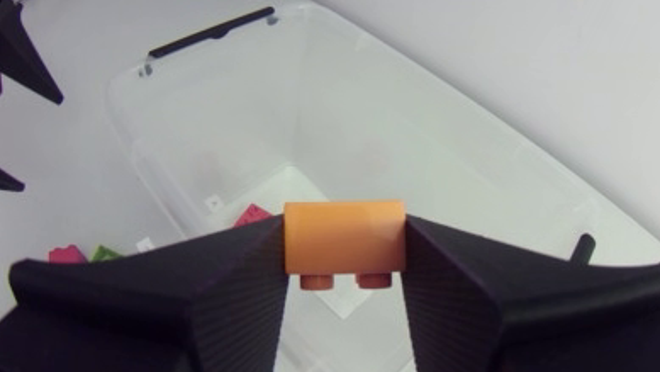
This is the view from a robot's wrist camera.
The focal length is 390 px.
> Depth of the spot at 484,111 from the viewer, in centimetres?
The depth is 52.3 cm.
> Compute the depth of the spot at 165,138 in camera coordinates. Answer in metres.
Its depth is about 0.276 m.
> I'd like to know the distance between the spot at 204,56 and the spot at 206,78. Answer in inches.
approx 0.7 in
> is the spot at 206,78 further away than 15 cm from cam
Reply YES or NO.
YES
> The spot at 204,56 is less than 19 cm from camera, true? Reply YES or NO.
NO
